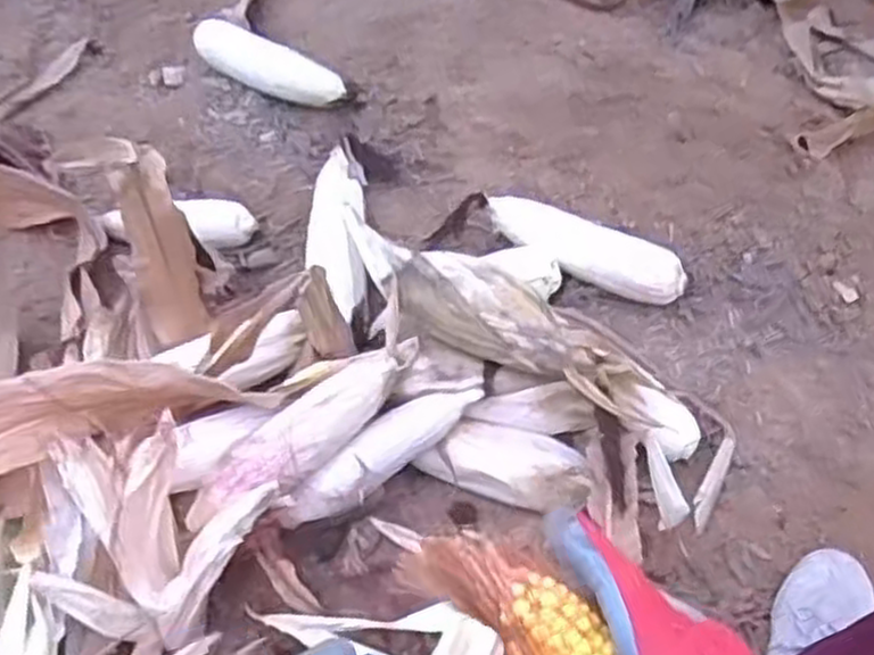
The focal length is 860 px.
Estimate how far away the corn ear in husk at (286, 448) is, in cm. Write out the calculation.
Endpoints: (187, 526), (416, 349)
Actual size: about 24.9 cm
Size in pixels = sqrt((416 - 187)^2 + (526 - 349)^2) = 289 px
Depth = focal length * actual size / size in pixels = 860 * 24.9 / 289 = 74.1 cm
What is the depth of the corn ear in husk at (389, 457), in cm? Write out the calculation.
Endpoints: (289, 527), (457, 391)
Actual size: about 19.4 cm
Size in pixels = sqrt((457 - 289)^2 + (527 - 391)^2) = 216 px
Depth = focal length * actual size / size in pixels = 860 * 19.4 / 216 = 77.2 cm
